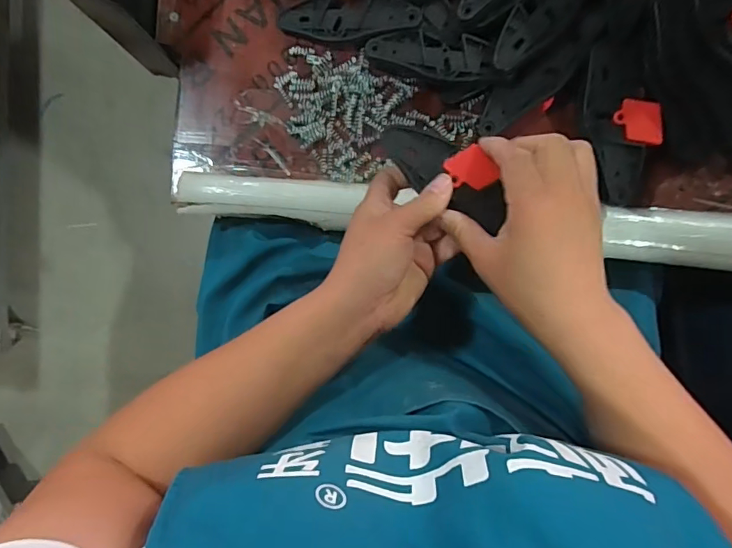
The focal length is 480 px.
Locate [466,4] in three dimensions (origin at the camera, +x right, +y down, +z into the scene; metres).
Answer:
(0.080, -0.223, 0.424)

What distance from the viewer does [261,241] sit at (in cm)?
46.8

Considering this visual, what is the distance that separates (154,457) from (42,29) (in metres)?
1.340

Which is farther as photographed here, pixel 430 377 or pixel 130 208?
pixel 130 208

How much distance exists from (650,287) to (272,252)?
1.242 feet

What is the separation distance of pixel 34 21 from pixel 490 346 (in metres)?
1.388

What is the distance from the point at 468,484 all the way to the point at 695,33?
14.69 inches

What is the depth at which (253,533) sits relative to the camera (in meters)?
0.174

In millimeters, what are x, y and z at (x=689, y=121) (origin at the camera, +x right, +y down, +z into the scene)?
(252, -118, 409)

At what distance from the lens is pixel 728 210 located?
0.447m

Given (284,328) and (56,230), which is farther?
(56,230)

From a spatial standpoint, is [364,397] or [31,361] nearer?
[364,397]

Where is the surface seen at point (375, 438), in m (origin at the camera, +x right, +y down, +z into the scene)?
(0.004, 0.085, 0.240)

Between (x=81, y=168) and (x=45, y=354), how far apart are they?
20.27 inches

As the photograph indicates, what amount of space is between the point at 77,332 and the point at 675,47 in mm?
1370

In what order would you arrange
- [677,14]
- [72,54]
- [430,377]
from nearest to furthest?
[430,377]
[677,14]
[72,54]

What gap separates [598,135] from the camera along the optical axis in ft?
1.355

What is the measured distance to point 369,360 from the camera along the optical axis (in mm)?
385

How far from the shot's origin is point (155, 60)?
467 millimetres

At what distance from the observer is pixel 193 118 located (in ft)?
1.511

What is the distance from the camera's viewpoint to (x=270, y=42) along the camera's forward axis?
45.8 cm

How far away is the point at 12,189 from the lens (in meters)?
1.163

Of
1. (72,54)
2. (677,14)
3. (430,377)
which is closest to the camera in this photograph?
(430,377)
